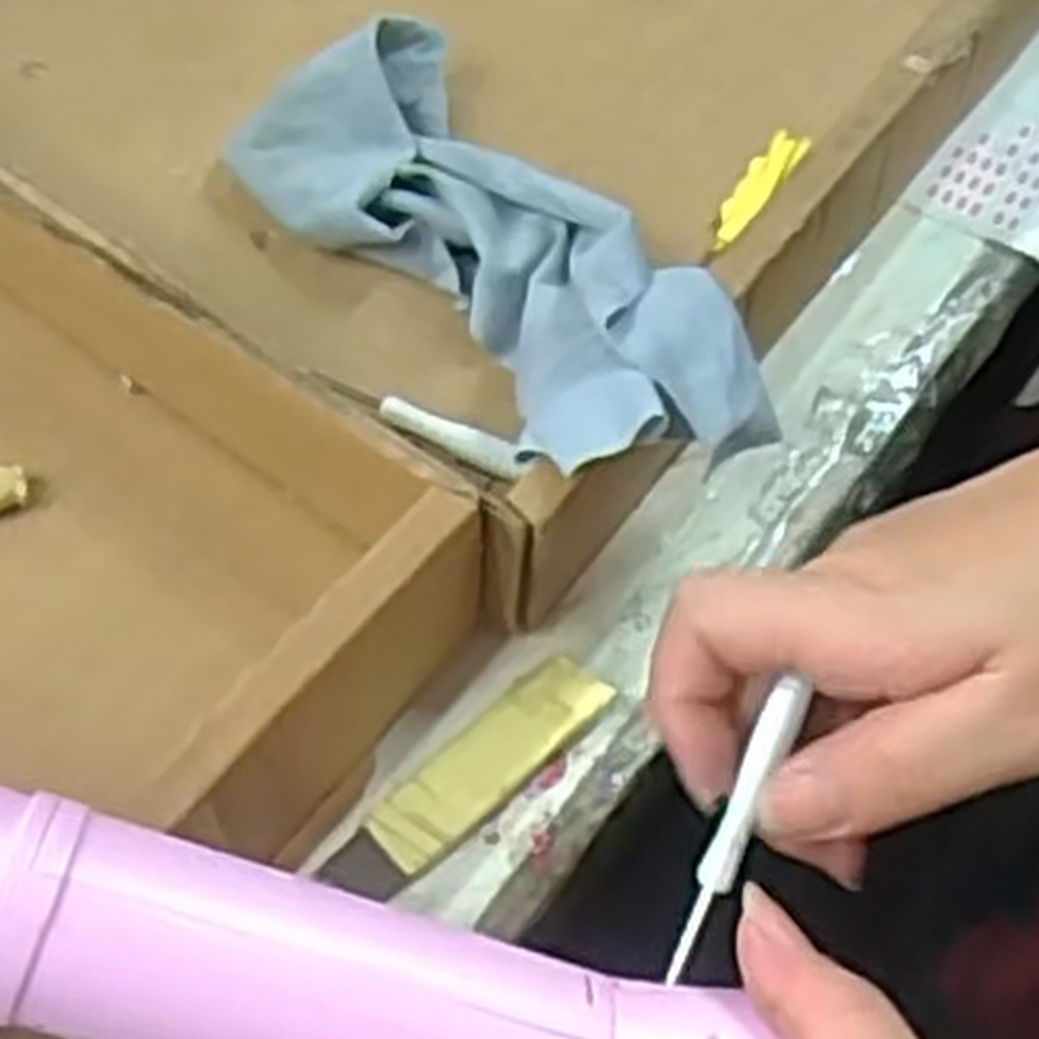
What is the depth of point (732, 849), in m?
0.31
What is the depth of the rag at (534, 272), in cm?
42.2
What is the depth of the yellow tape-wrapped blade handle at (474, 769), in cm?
37.0
